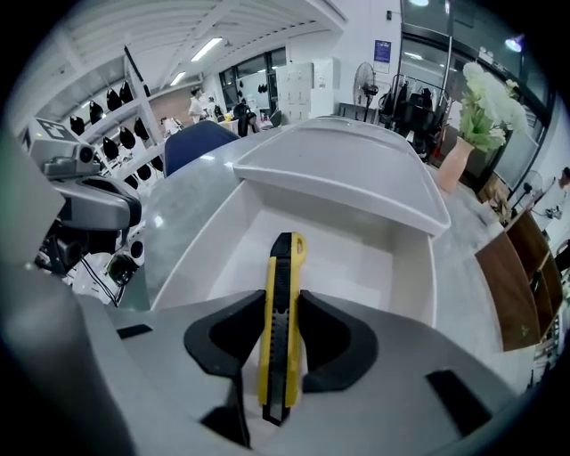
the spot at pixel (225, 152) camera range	15 inches
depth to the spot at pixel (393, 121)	69 inches
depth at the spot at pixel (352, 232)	5 inches
